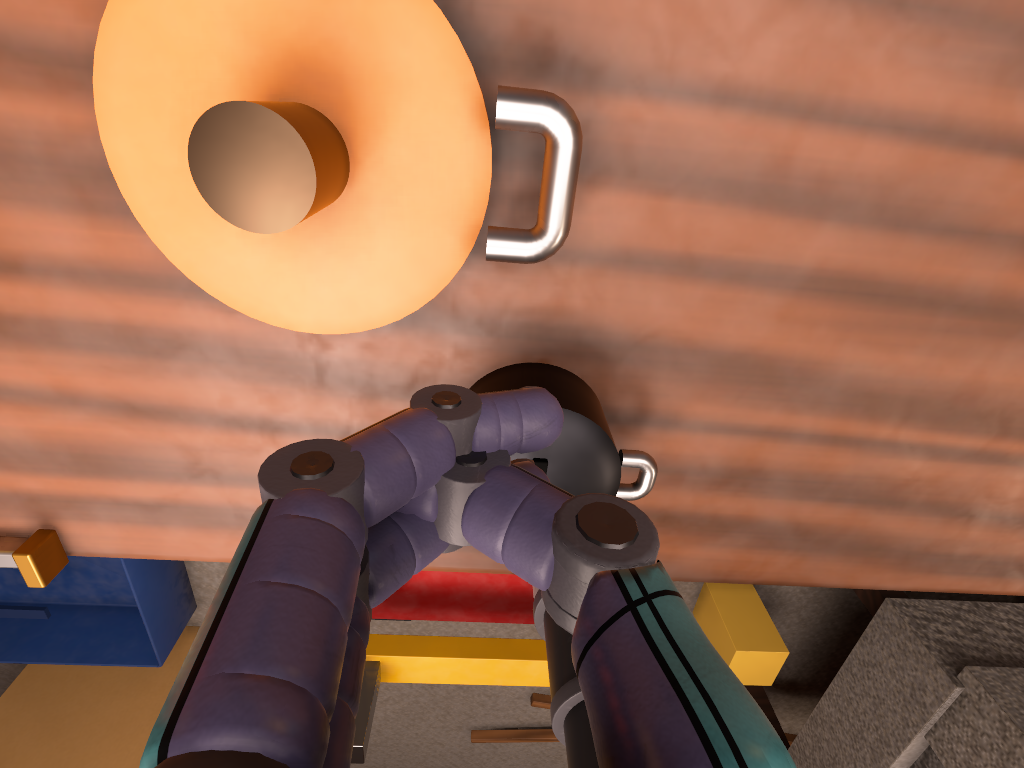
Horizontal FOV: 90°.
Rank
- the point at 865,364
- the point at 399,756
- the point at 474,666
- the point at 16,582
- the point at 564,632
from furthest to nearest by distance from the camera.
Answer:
1. the point at 399,756
2. the point at 16,582
3. the point at 474,666
4. the point at 564,632
5. the point at 865,364

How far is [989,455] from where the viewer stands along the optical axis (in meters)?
0.347

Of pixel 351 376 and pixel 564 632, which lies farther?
pixel 564 632

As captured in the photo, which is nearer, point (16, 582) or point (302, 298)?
point (302, 298)

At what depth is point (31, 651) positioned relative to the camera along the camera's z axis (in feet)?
4.292

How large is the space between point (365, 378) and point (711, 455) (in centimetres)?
22.7

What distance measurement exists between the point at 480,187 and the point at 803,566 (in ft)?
1.201

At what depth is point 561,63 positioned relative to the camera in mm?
232

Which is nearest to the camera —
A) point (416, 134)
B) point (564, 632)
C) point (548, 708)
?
point (416, 134)

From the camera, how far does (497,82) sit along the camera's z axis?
234 mm

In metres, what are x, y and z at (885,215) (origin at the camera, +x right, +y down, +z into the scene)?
(0.195, -0.088, 0.268)

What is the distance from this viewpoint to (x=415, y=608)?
4.183 feet

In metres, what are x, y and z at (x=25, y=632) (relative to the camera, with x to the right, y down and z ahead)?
(-1.280, 0.654, 1.350)

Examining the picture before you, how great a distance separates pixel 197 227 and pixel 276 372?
0.299 feet

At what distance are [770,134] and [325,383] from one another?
0.889ft

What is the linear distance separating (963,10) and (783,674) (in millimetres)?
1992

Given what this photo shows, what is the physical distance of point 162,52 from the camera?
206 millimetres

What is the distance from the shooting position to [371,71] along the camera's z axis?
0.211m

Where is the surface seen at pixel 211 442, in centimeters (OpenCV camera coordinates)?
(-18.9, 3.7, 32.3)

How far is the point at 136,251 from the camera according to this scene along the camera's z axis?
0.871 ft

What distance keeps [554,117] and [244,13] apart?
5.02 inches

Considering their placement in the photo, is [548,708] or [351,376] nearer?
[351,376]

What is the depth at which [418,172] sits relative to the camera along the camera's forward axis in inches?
9.06
